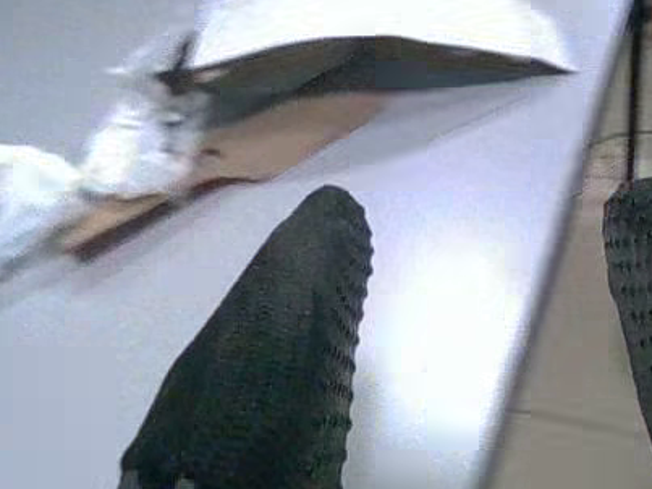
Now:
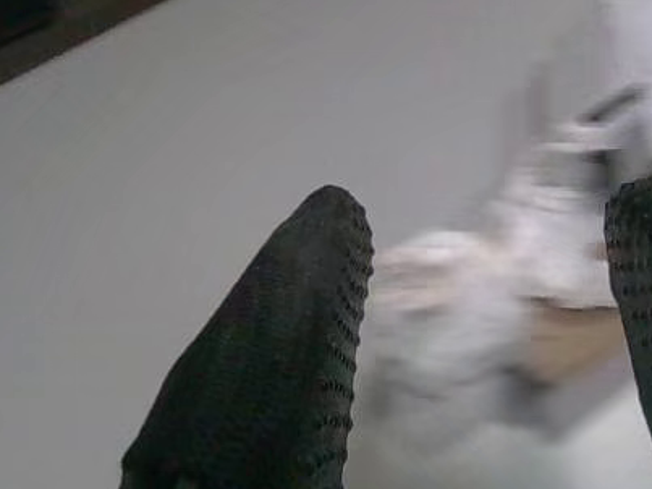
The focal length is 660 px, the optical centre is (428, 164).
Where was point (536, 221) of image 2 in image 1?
[115, 134]
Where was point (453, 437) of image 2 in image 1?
[9, 300]
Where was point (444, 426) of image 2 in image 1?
[5, 294]
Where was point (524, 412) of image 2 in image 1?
[70, 273]
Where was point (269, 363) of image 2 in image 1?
on the gripper
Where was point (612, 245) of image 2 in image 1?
on the gripper
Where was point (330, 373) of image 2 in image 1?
on the gripper
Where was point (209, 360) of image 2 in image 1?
on the gripper
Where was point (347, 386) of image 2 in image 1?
on the gripper
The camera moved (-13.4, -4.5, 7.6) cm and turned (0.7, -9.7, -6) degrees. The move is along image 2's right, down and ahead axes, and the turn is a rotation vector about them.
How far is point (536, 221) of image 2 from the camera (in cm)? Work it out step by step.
In image 1: (115, 134)
Lens distortion: small
Corrected for the turn = (115, 134) rotated by (-0.7, 9.7, 6) degrees = (247, 119)
Parallax in x = 247 - 536 = -289 px
Pixels from centre = 247 - 428 = -181 px
Depth = (focal length * move right - pixels from centre * move ahead) / parallax = (660 * (-13.4) - (-181) * 7.6) / (-289) = (-8844 - (-1375.6)) / (-289) = -7468.4 / (-289) = 25.8 cm
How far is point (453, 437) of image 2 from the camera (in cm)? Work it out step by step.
In image 1: (9, 300)
Lens distortion: small
Corrected for the turn = (9, 300) rotated by (-0.7, 9.7, 6) degrees = (140, 261)
Parallax in x = 140 - 453 = -313 px
Pixels from centre = 140 - 428 = -288 px
Depth = (focal length * move right - pixels from centre * move ahead) / parallax = (660 * (-13.4) - (-288) * 7.6) / (-313) = (-8844 - (-2188.8)) / (-313) = -6655.2 / (-313) = 21.3 cm
